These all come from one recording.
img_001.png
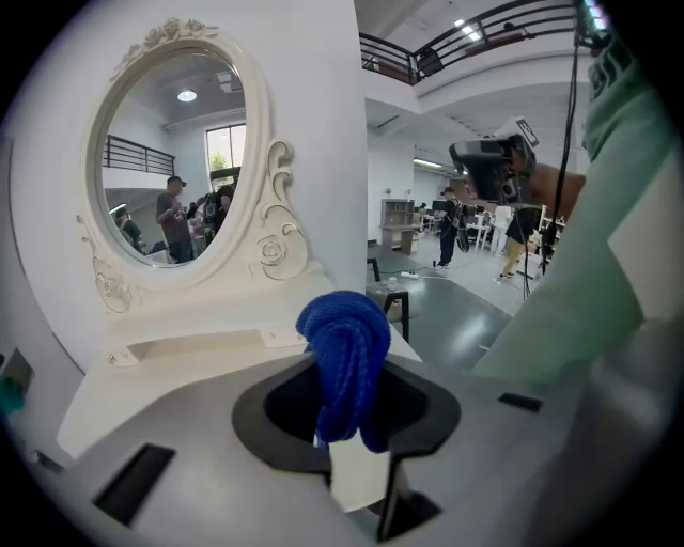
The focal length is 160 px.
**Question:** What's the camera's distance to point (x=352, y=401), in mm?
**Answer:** About 80 millimetres.

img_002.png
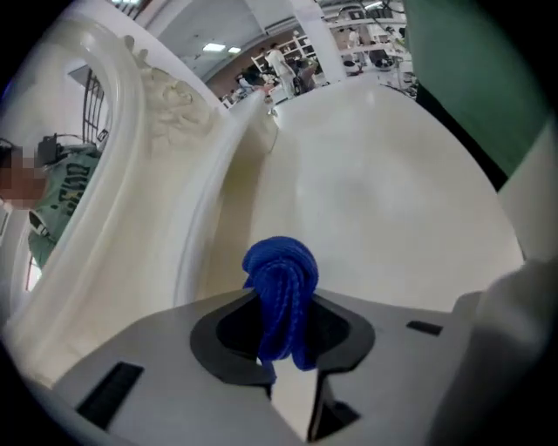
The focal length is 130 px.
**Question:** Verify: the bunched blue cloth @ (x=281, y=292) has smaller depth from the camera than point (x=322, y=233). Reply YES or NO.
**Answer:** YES.

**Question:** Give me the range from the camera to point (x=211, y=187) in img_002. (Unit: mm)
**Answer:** About 103 millimetres.

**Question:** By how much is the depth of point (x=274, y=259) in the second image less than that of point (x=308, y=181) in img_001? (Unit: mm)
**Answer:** 268 millimetres.

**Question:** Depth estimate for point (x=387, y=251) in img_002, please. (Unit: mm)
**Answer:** About 99 millimetres.

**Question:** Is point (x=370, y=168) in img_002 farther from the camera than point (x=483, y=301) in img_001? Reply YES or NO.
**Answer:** NO.

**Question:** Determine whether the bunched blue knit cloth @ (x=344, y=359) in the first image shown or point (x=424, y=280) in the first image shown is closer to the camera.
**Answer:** The bunched blue knit cloth @ (x=344, y=359) in the first image shown.

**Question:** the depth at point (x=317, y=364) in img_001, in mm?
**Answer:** About 90 millimetres.

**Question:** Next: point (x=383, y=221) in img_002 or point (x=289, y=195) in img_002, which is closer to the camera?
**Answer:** Point (x=383, y=221) in img_002.

